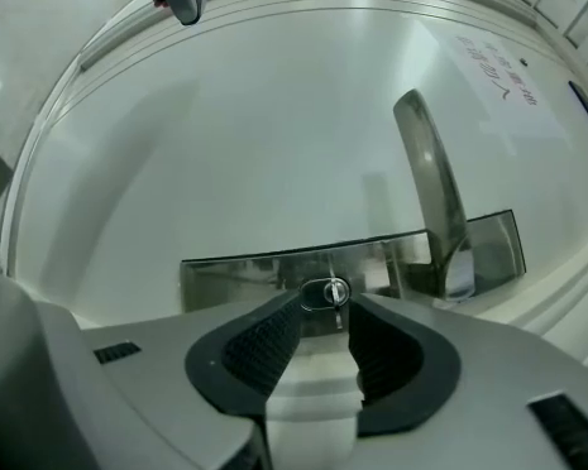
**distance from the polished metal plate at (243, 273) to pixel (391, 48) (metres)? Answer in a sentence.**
In the real scene, the polished metal plate at (243, 273) and pixel (391, 48) are separated by 0.343 m, point to point.

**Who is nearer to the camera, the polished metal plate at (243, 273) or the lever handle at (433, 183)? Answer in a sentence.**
In this photo, of the polished metal plate at (243, 273) and the lever handle at (433, 183), the one closer to the camera is the lever handle.

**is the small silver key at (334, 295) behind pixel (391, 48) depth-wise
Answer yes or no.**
no

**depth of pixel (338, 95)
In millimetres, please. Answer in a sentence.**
From the lens, pixel (338, 95) is about 170 mm away.

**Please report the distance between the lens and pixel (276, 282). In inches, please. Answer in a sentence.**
From where the picture was taken, pixel (276, 282) is about 5.9 in away.

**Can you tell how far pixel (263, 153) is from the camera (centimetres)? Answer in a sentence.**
Pixel (263, 153) appears at a camera distance of 17.4 cm.

